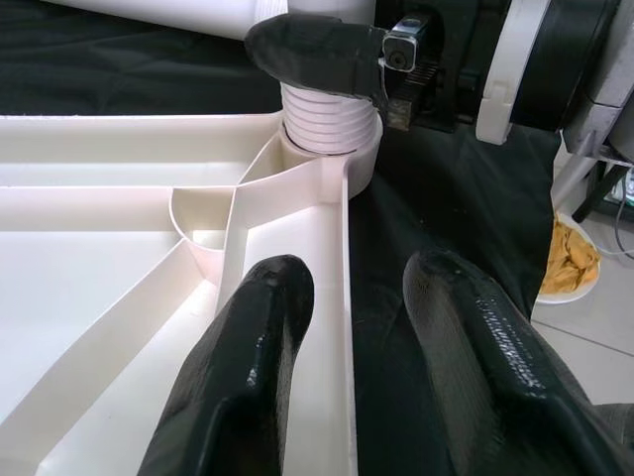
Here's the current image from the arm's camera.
**Determine whether the surface at (410, 247) or the surface at (174, 297) is closer to the camera.**
surface at (174, 297)

**Which object, the surface at (360, 301) or the surface at (86, 94), has more distance to the camera?**
surface at (86, 94)

**Depth of the surface at (359, 68) from the viewer, in centimeters?**
12.7

**Which is the closer of the two, the surface at (597, 88) or the surface at (154, 284)?**
surface at (597, 88)

**Tell me how far it is between the surface at (359, 68) and the surface at (360, 301). Give it in centimeters.**
9.7

**What's the spatial distance between the surface at (597, 88) and the surface at (154, 284), in centimeters?**
15.9

